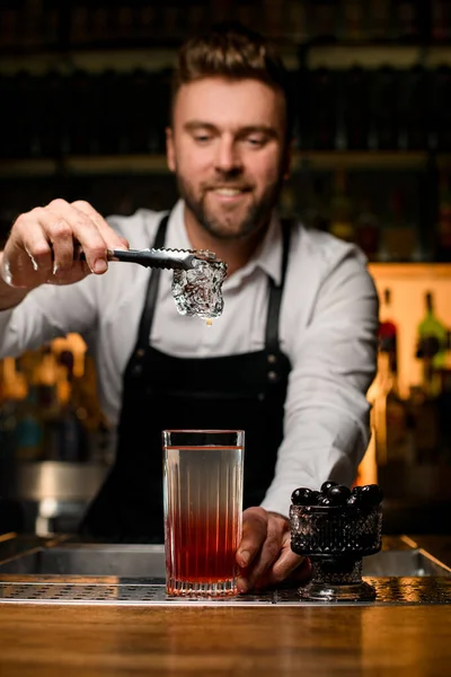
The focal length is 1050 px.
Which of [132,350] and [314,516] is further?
[132,350]

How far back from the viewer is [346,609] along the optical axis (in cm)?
111

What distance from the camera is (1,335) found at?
80.1 inches

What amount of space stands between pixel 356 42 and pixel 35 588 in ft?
8.97

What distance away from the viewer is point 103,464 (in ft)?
10.8

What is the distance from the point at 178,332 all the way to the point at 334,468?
71 cm

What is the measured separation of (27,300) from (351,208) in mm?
1822

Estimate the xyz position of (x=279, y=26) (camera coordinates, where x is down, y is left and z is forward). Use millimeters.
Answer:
(-1084, -186, 3648)

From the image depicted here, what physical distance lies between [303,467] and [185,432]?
441 millimetres

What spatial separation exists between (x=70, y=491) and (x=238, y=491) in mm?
2129

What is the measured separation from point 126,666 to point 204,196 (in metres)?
1.34

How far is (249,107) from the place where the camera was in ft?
6.70

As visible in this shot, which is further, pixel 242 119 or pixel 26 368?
pixel 26 368

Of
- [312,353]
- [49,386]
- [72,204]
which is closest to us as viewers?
[72,204]

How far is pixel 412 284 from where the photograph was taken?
379 cm

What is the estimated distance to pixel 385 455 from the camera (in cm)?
334

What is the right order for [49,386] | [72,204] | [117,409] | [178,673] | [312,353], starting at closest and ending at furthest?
[178,673] → [72,204] → [312,353] → [117,409] → [49,386]

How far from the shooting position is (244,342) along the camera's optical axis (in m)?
2.23

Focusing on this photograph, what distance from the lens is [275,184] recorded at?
6.92 ft

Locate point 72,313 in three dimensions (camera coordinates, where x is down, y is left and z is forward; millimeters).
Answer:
(-54, 325, 2229)

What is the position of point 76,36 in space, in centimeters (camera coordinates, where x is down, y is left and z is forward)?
(-107, 53, 371)

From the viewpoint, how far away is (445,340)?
11.9 ft
